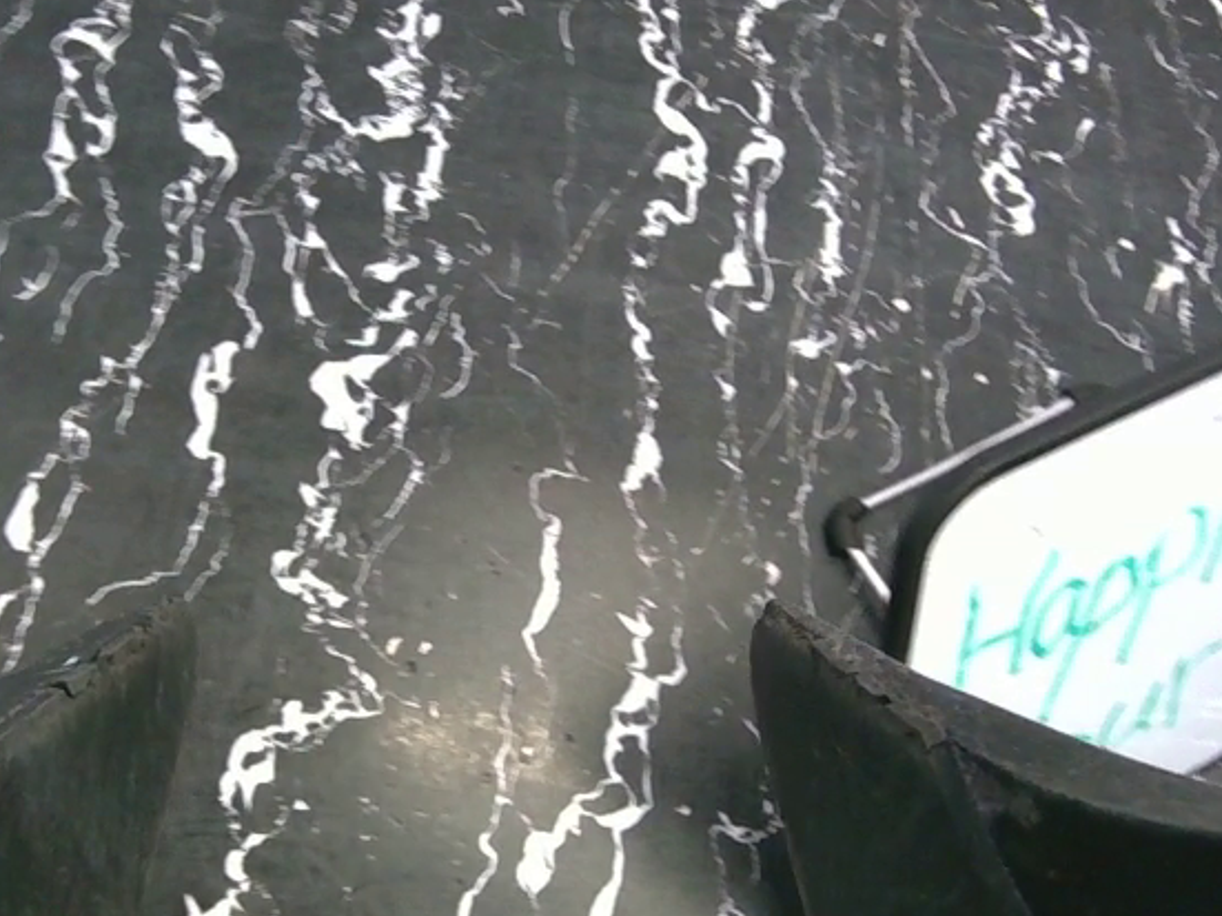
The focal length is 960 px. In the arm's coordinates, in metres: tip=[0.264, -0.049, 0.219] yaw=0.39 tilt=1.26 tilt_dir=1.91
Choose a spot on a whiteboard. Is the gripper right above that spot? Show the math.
Whiteboard: pixel (1178, 564)
Spot straight below the gripper: (399, 771)
Gap right in the picture ≈ 0.197 m
Gap up in the picture ≈ 0.039 m
Picture right, in the arm's axes = (cos(yaw), sin(yaw)) = (cos(0.39), sin(0.39)) = (0.925, 0.380)
Picture up, in the arm's axes = (-sin(yaw), cos(yaw)) = (-0.380, 0.925)
Move = gap right × picture right + gap up × picture up = 0.197 × (0.925, 0.380) + 0.039 × (-0.380, 0.925) = (0.167, 0.111) m
New position = tip + move = (0.264, -0.049) + (0.167, 0.111) = (0.431, 0.062) m
Distance to move = √(0.167² + 0.111²) = 0.201 m
Lined up (within 0.02 m)? 0.201 ≥ 0.02, so no
